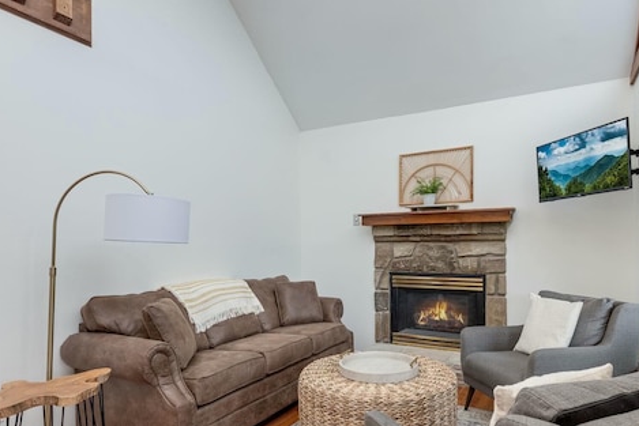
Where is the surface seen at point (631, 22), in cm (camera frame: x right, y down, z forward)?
(237, -144, 320)

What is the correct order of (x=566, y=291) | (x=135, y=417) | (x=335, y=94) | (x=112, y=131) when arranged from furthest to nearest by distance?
(x=335, y=94), (x=566, y=291), (x=112, y=131), (x=135, y=417)

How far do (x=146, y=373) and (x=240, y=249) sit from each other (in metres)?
2.04

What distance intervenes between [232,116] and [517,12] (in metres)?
2.59

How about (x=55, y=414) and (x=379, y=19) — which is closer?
(x=55, y=414)

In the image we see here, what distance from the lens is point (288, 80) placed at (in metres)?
4.66

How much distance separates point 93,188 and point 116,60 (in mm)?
912

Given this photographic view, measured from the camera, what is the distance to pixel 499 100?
4034 millimetres

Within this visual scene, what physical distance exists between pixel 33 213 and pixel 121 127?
0.86 meters

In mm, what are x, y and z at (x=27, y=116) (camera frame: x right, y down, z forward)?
(-1625, -531, 2530)

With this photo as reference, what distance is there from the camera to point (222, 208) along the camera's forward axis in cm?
394

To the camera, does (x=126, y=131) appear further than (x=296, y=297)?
No

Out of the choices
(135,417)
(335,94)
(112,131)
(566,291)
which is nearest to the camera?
(135,417)

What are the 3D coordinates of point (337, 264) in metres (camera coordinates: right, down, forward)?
(0.21, 0.60, 4.80)

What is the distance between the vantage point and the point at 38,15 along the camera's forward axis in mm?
2605

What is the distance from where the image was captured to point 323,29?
4090mm

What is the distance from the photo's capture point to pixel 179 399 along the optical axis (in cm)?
212

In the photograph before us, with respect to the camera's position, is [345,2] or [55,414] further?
[345,2]

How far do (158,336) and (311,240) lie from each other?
8.96 feet

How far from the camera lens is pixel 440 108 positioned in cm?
432

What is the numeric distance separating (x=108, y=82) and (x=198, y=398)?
2.15 metres

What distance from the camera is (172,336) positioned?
94.8 inches

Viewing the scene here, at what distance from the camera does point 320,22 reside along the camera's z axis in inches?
159
